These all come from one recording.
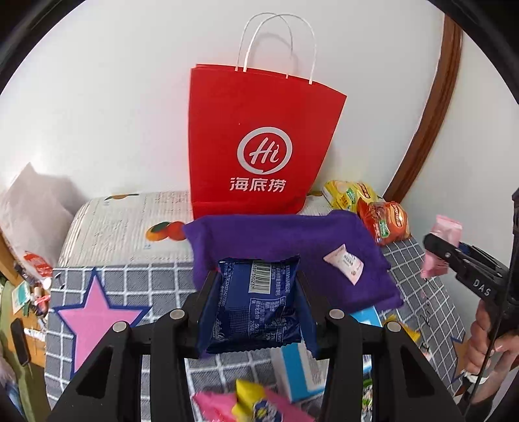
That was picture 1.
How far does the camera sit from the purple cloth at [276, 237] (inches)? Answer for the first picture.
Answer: 14.4
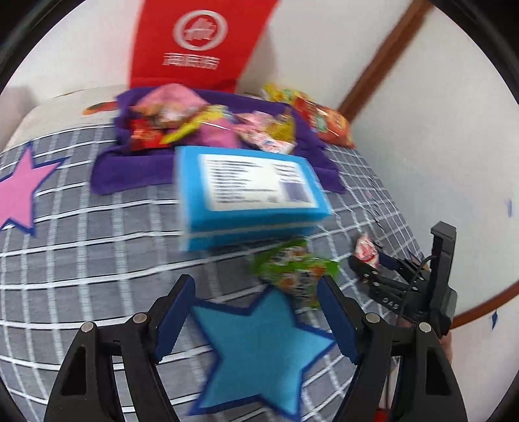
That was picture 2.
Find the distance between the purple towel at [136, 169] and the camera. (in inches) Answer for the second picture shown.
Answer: 6.9
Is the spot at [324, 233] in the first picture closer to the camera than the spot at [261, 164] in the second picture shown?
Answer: Nope
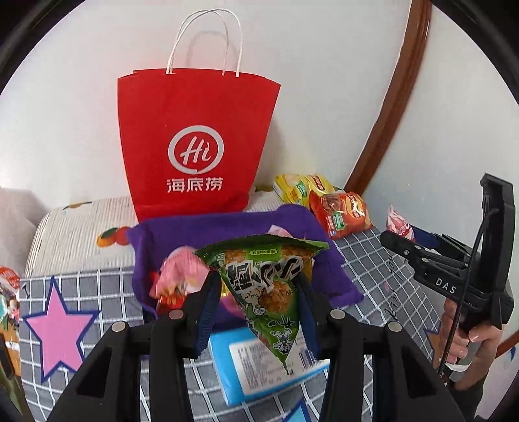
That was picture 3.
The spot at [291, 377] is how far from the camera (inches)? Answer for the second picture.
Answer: 5.9
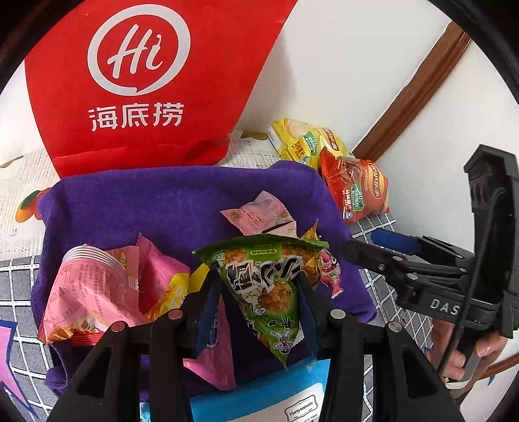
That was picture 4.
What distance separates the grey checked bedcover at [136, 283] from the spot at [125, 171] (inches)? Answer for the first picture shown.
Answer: 9.6
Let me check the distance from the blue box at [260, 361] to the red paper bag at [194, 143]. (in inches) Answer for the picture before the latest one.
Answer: 11.6
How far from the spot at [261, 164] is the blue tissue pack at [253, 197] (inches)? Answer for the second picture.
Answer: 1.8
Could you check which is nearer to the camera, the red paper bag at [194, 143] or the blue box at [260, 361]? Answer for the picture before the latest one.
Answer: blue box
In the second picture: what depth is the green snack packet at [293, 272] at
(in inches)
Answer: 6.8
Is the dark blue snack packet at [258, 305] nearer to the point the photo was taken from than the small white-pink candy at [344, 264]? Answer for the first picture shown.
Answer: Yep
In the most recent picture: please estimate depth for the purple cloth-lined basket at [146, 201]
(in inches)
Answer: 7.2
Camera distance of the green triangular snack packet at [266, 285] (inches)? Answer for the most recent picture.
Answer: 4.1
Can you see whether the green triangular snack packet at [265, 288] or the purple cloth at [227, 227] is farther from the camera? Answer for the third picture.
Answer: purple cloth
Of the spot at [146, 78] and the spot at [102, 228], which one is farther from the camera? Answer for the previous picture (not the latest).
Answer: spot at [102, 228]
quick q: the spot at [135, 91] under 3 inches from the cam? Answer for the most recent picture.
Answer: Nope
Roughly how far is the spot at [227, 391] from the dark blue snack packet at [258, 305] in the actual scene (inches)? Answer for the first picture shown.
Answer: 7.6
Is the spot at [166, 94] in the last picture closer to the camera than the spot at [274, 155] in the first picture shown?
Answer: Yep
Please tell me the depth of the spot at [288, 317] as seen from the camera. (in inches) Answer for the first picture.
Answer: 3.8
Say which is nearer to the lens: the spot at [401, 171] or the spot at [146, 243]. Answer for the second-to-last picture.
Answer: spot at [146, 243]
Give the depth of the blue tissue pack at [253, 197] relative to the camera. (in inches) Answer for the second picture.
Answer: 6.8
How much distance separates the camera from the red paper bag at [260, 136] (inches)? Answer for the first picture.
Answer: 10.4
